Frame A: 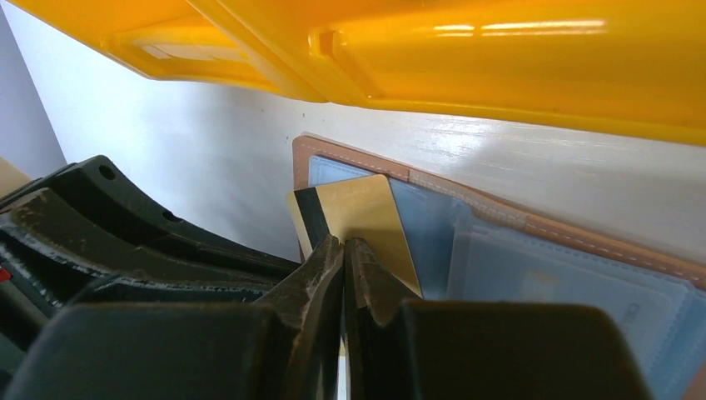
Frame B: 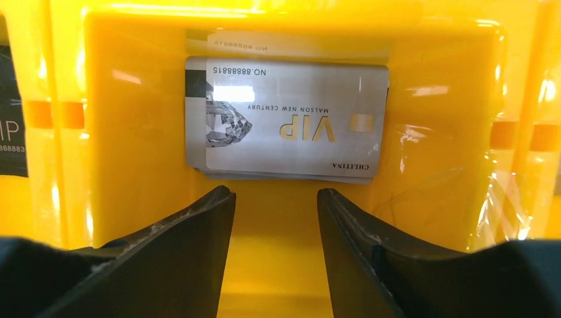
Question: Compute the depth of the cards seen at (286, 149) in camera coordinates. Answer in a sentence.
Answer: I'd say 14.4 centimeters.

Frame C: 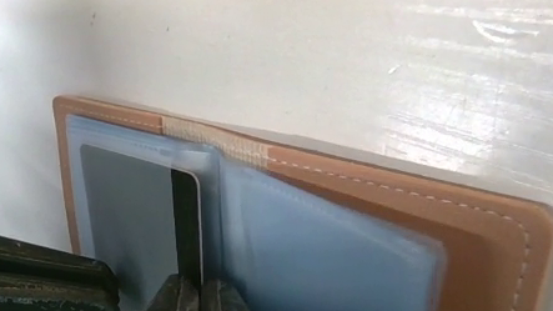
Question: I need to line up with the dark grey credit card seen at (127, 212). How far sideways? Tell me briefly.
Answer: 2.3 centimeters to the left, more or less.

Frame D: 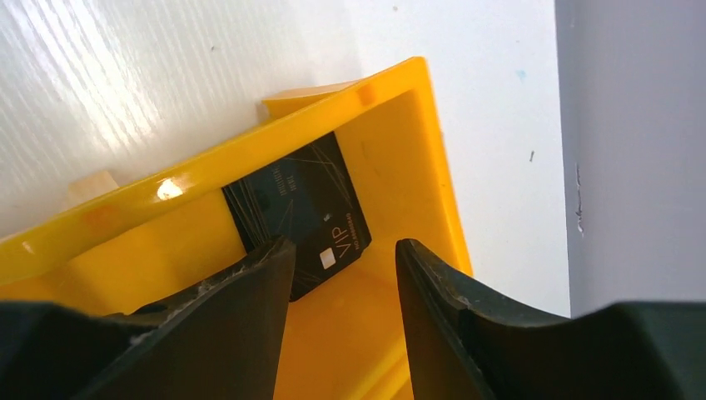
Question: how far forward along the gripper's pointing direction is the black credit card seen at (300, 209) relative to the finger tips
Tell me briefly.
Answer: 4.0 centimeters or so.

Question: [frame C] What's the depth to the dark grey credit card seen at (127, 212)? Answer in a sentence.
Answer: Its depth is about 17.1 centimeters.

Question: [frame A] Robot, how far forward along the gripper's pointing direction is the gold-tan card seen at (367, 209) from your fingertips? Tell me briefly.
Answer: 0.7 centimeters along the approach axis.

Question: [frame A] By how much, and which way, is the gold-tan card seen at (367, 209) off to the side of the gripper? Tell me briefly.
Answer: 0.9 centimeters to the right or so.

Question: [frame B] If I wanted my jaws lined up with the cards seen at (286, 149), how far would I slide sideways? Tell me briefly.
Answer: Best guess: 0.6 centimeters to the right.

